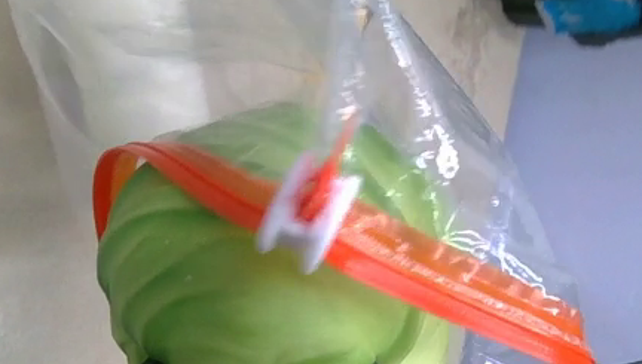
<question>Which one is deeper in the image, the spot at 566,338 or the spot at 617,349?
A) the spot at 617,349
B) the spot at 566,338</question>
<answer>A) the spot at 617,349</answer>
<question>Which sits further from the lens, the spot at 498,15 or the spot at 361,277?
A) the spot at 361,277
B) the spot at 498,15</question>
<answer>B) the spot at 498,15</answer>
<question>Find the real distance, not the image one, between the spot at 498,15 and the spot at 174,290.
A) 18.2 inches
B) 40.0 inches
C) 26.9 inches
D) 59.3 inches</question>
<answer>C) 26.9 inches</answer>
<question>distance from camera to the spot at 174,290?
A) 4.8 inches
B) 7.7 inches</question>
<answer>A) 4.8 inches</answer>
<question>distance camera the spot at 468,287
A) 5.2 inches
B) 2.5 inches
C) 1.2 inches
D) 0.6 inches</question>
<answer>A) 5.2 inches</answer>
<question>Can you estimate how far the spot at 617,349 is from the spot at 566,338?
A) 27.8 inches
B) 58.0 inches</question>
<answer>A) 27.8 inches</answer>
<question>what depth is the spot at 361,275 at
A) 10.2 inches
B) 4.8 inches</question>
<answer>B) 4.8 inches</answer>
